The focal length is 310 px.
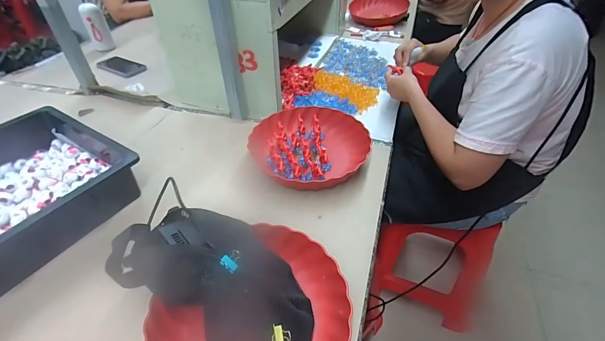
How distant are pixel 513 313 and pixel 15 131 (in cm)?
160.2

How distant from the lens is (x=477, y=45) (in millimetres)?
638

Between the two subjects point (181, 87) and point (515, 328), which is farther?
point (515, 328)

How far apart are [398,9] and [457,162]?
97.5 cm

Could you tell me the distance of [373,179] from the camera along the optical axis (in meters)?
0.61

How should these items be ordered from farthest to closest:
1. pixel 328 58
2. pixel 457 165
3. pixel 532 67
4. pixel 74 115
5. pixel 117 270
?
pixel 328 58
pixel 74 115
pixel 457 165
pixel 532 67
pixel 117 270

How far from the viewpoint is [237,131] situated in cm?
75.5

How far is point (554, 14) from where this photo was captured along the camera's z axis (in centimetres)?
50.6

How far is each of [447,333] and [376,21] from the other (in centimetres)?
117.5

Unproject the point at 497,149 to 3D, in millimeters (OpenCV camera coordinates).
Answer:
(339, -36, 545)

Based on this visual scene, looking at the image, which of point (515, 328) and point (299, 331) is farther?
point (515, 328)

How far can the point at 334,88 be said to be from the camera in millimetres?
862

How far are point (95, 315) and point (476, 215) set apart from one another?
0.76 meters

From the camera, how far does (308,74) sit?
2.873 feet

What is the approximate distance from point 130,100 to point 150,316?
67.9 cm

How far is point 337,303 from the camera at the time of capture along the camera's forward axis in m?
0.41

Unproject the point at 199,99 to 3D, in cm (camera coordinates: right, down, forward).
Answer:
(-26.9, -18.7, 82.5)

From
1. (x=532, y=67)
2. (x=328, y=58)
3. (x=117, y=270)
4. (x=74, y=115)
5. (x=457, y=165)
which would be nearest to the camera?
(x=117, y=270)

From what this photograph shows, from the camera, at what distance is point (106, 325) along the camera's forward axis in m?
0.42

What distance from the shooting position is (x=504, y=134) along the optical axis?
536 mm

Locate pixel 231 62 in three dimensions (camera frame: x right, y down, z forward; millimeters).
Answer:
(-150, -227, 660)

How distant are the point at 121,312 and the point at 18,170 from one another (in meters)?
0.41

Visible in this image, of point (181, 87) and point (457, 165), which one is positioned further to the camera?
point (181, 87)
